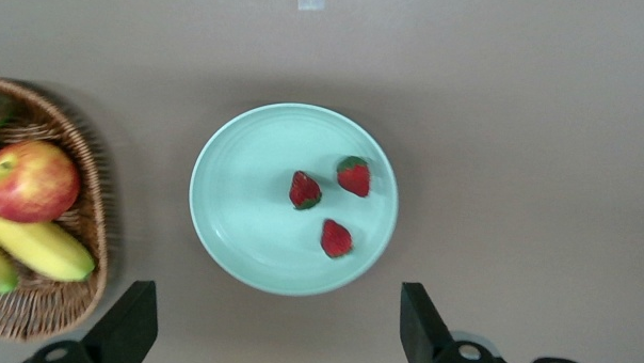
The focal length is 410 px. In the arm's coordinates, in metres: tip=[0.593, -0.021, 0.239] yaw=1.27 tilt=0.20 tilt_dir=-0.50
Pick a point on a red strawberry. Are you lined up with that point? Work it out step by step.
Red strawberry: at (353, 175)
Going straight down, the gripper lands at: (305, 128)
Error right in the picture ≈ 0.045 m
Error up in the picture ≈ -0.040 m
Picture right, in the arm's axes = (cos(yaw), sin(yaw)) = (cos(1.27), sin(1.27)) = (0.296, 0.955)
Picture up, in the arm's axes = (-sin(yaw), cos(yaw)) = (-0.955, 0.296)
Move = error right × picture right + error up × picture up = 0.045 × (0.296, 0.955) + (-0.040) × (-0.955, 0.296) = (0.052, 0.031) m
Goal = tip + move = (0.593, -0.021) + (0.052, 0.031) = (0.645, 0.010) m
Distance to move = √(0.052² + 0.031²) = 0.061 m
Lined up (within 0.02 m)? 0.061 ≥ 0.02, so no
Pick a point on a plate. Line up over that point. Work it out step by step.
Plate: at (263, 241)
Going straight down, the gripper lands at: (305, 128)
Error right in the picture ≈ -0.046 m
Error up in the picture ≈ -0.119 m
Picture right, in the arm's axes = (cos(yaw), sin(yaw)) = (cos(1.27), sin(1.27)) = (0.296, 0.955)
Picture up, in the arm's axes = (-sin(yaw), cos(yaw)) = (-0.955, 0.296)
Move = error right × picture right + error up × picture up = -0.046 × (0.296, 0.955) + (-0.119) × (-0.955, 0.296) = (0.100, -0.079) m
Goal = tip + move = (0.593, -0.021) + (0.100, -0.079) = (0.693, -0.100) m
Distance to move = √(0.100² + (-0.079)²) = 0.127 m
Already lined up (within 0.02 m)? 0.127 ≥ 0.02, so no
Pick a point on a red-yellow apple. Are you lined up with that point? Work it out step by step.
Red-yellow apple: at (29, 183)
Going straight down, the gripper lands at: (305, 128)
Error right in the picture ≈ -0.235 m
Error up in the picture ≈ -0.027 m
Picture right, in the arm's axes = (cos(yaw), sin(yaw)) = (cos(1.27), sin(1.27)) = (0.296, 0.955)
Picture up, in the arm's axes = (-sin(yaw), cos(yaw)) = (-0.955, 0.296)
Move = error right × picture right + error up × picture up = -0.235 × (0.296, 0.955) + (-0.027) × (-0.955, 0.296) = (-0.044, -0.232) m
Goal = tip + move = (0.593, -0.021) + (-0.044, -0.232) = (0.549, -0.253) m
Distance to move = √((-0.044)² + (-0.232)²) = 0.236 m
Lined up (within 0.02 m)? 0.236 ≥ 0.02, so no
